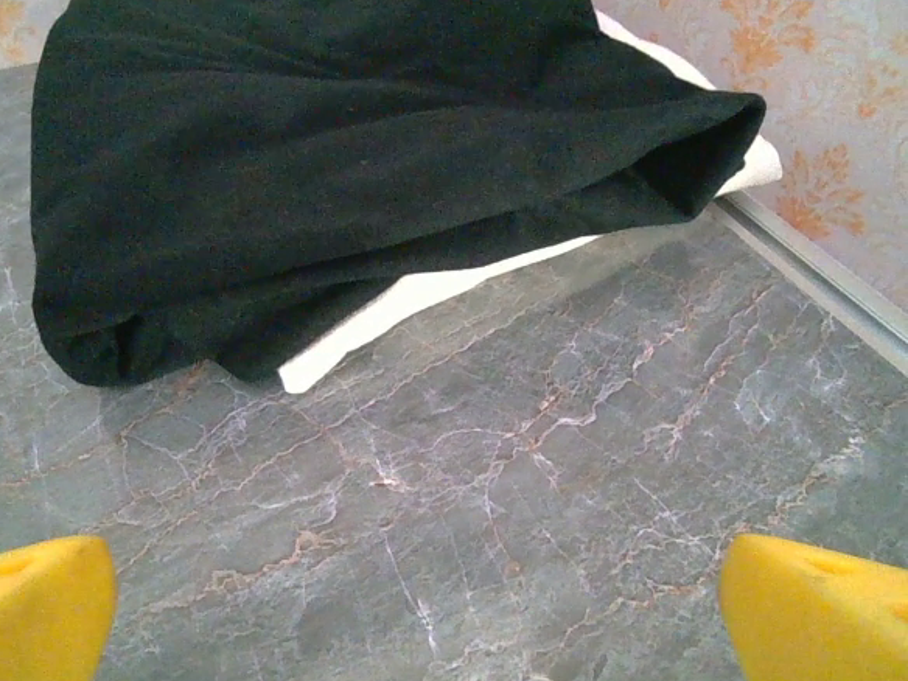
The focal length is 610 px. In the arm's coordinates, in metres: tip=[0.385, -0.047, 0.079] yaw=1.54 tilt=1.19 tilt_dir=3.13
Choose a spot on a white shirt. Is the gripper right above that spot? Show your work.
White shirt: pixel (442, 294)
Going straight down, the gripper lands at: (430, 671)
Gap right in the image ≈ 0.006 m
Gap up in the image ≈ 0.118 m
Image right, in the arm's axes = (cos(yaw), sin(yaw)) = (cos(1.54), sin(1.54)) = (0.031, 1.000)
Image up, in the arm's axes = (-sin(yaw), cos(yaw)) = (-1.000, 0.031)
Move = gap right × image right + gap up × image up = 0.006 × (0.031, 1.000) + 0.118 × (-1.000, 0.031) = (-0.118, 0.010) m
Target = tip + move = (0.385, -0.047) + (-0.118, 0.010) = (0.267, -0.037) m
Distance to move = √((-0.118)² + 0.010²) = 0.118 m
Lined up (within 0.02 m)? 0.118 ≥ 0.02, so no
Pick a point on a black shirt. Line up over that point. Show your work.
Black shirt: pixel (366, 140)
Going straight down, the gripper lands at: (430, 671)
Gap right in the image ≈ -0.018 m
Gap up in the image ≈ 0.151 m
Image right, in the arm's axes = (cos(yaw), sin(yaw)) = (cos(1.54), sin(1.54)) = (0.031, 1.000)
Image up, in the arm's axes = (-sin(yaw), cos(yaw)) = (-1.000, 0.031)
Move = gap right × image right + gap up × image up = -0.018 × (0.031, 1.000) + 0.151 × (-1.000, 0.031) = (-0.152, -0.013) m
Target = tip + move = (0.385, -0.047) + (-0.152, -0.013) = (0.233, -0.060) m
Distance to move = √((-0.152)² + (-0.013)²) = 0.153 m
Lined up before moving (within 0.02 m)? 0.153 ≥ 0.02, so no
